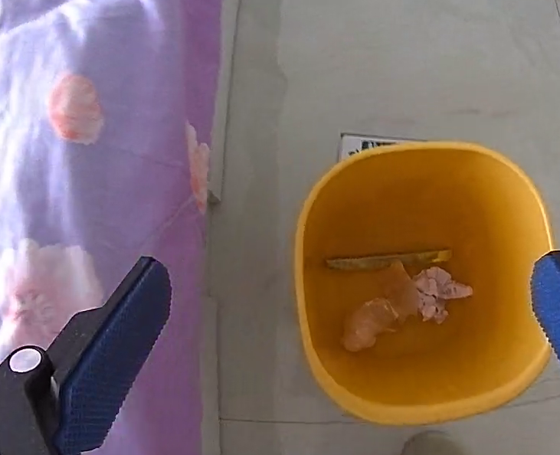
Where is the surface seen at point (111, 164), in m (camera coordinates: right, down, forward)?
(-0.106, -0.035, 0.281)

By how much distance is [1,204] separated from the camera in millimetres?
255

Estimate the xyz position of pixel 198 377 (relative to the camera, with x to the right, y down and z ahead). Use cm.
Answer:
(-6.4, 11.7, 34.8)

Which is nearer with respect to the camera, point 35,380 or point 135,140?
point 35,380

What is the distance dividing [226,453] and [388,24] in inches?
31.24

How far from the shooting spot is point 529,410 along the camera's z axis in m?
0.667

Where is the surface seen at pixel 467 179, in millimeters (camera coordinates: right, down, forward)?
(171, -40, 406)

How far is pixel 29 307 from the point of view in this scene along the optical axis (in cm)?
24.8

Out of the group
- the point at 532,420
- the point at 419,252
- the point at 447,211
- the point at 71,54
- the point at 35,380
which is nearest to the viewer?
the point at 35,380

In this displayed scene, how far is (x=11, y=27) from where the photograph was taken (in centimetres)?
27.8

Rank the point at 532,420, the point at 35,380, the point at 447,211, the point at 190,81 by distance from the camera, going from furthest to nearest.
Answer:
1. the point at 532,420
2. the point at 447,211
3. the point at 190,81
4. the point at 35,380

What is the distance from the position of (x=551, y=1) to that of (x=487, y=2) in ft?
0.523

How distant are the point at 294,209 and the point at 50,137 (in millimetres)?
511

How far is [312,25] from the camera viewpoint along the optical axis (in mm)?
791

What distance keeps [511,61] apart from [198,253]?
715 millimetres

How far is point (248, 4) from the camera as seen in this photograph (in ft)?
2.641

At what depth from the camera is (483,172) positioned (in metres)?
0.383

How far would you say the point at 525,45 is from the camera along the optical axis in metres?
0.761

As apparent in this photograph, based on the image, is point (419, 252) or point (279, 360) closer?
point (419, 252)

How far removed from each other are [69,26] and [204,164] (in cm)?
14.7

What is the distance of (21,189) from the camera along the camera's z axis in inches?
10.07

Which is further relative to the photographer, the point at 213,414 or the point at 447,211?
the point at 213,414

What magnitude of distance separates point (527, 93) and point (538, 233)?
519mm
